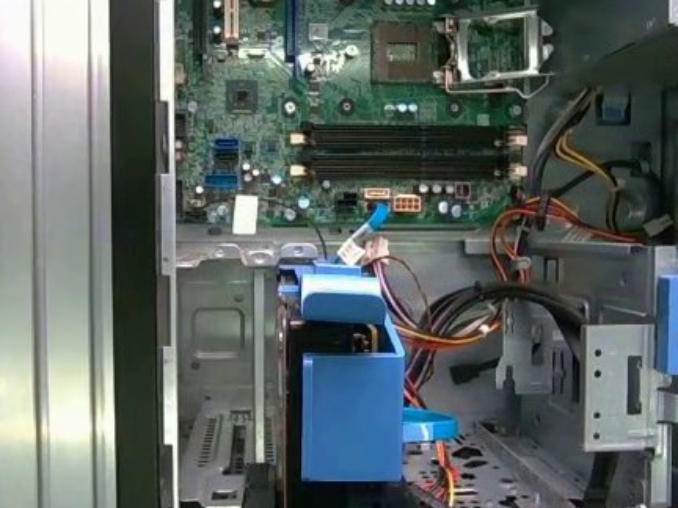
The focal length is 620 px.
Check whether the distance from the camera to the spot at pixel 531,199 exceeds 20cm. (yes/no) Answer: Yes
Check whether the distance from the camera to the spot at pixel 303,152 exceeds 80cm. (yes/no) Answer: No
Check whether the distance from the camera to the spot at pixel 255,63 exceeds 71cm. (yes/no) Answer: No
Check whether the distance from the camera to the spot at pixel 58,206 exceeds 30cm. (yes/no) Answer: Yes
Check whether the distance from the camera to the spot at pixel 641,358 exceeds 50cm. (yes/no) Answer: No
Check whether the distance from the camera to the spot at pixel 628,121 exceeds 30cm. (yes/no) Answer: Yes
